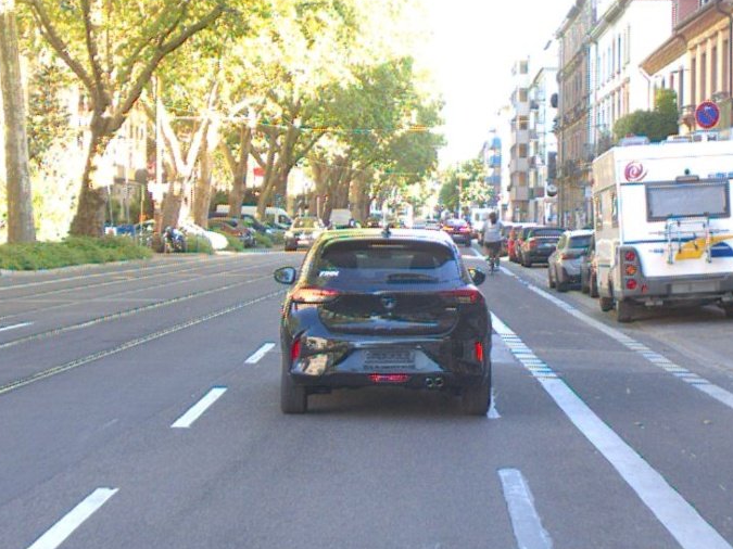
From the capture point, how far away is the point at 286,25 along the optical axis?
212 ft

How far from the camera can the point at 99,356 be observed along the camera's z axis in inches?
781

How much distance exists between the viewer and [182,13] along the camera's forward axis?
60.3 meters

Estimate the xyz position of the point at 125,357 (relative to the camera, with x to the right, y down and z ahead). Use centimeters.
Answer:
(-267, 88, 1963)

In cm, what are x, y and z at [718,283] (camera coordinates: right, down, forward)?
(561, 14, 2778)

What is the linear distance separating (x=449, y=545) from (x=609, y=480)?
233cm

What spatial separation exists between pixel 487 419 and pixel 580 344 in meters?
9.41

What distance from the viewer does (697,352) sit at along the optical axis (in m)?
22.5

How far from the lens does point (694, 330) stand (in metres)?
26.3

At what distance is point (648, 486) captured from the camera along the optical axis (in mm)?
10276

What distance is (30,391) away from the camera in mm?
15900

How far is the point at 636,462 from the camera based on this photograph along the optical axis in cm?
1148

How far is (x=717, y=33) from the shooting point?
5884 cm

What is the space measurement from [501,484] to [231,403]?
4.95 meters

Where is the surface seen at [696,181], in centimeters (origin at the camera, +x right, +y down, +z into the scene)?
(528, -141, 2783)
